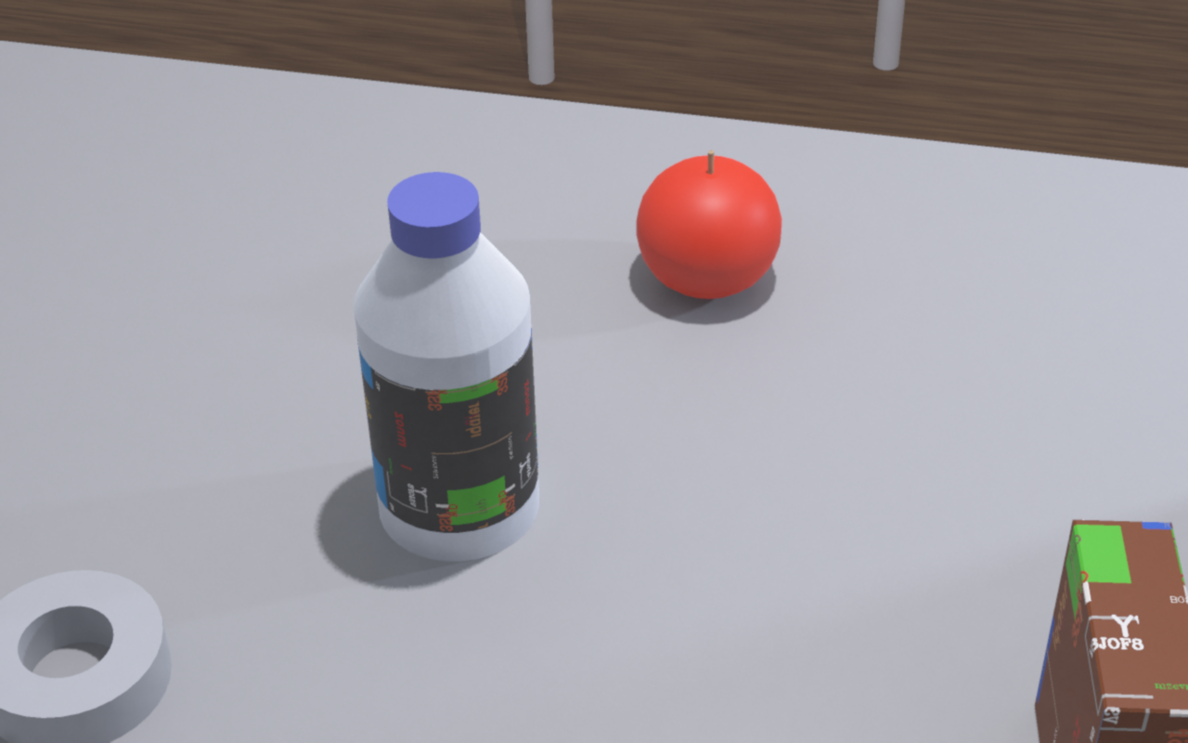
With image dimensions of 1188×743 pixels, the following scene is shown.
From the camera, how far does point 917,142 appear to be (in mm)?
918

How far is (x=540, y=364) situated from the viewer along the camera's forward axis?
0.807 metres

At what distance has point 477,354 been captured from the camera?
2.181 feet

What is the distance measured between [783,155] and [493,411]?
0.281 m

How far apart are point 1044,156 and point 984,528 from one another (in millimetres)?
240

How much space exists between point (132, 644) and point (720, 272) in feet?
0.911

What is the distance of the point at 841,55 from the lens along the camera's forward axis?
2220 millimetres

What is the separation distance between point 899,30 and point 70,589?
162.2 centimetres

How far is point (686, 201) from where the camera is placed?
0.802 m

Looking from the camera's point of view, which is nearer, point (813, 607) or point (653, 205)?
point (813, 607)

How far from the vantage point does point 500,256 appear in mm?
678

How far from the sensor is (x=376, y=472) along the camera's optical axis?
722 mm

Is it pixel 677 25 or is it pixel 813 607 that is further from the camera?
pixel 677 25

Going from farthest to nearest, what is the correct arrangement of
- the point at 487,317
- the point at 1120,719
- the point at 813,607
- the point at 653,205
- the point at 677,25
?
the point at 677,25 → the point at 653,205 → the point at 813,607 → the point at 487,317 → the point at 1120,719

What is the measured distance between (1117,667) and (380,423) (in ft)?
0.871

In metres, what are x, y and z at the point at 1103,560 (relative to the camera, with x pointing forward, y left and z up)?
(0.599, -0.153, -0.057)

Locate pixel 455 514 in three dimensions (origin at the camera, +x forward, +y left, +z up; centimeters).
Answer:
(71.1, 4.9, -5.1)

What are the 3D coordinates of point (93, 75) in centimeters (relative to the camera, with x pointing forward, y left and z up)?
(97.0, 24.3, 14.3)

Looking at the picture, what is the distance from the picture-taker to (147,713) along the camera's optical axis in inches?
26.58

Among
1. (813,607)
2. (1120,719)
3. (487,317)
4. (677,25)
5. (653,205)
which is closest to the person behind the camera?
(1120,719)

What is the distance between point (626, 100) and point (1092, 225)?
4.339 ft

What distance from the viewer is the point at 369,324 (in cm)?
67.0

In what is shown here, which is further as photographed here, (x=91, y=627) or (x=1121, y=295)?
(x=1121, y=295)
